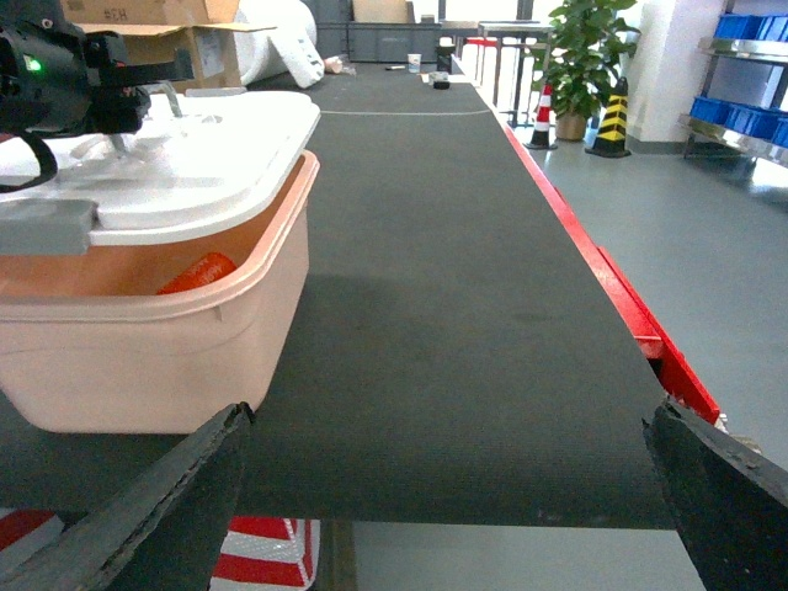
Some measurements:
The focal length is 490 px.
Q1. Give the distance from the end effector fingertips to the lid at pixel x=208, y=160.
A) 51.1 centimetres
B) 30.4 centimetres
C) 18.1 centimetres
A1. B

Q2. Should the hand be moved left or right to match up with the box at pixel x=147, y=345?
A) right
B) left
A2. B

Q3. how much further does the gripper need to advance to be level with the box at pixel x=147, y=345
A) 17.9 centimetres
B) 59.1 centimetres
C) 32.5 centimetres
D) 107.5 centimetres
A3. A

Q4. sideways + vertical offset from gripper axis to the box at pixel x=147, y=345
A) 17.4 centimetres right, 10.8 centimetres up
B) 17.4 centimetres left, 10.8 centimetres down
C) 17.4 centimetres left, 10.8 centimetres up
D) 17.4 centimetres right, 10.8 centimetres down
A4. B

